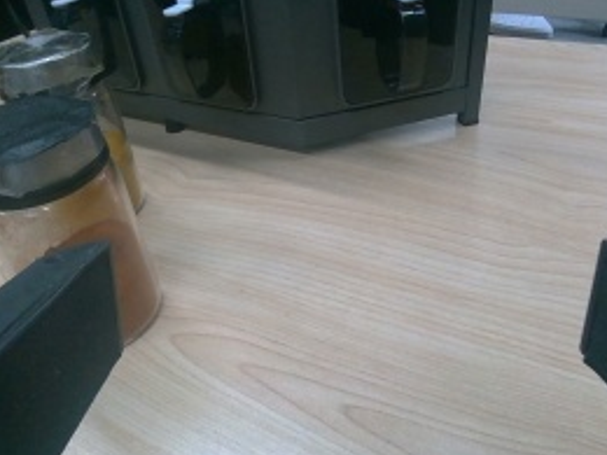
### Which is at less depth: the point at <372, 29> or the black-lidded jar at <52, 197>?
The black-lidded jar at <52, 197>

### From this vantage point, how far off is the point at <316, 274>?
29.4 cm

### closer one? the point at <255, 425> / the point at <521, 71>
The point at <255, 425>

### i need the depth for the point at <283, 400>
22.9 cm

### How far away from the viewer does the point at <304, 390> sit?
23.3 cm

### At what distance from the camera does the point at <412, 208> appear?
33.7 cm

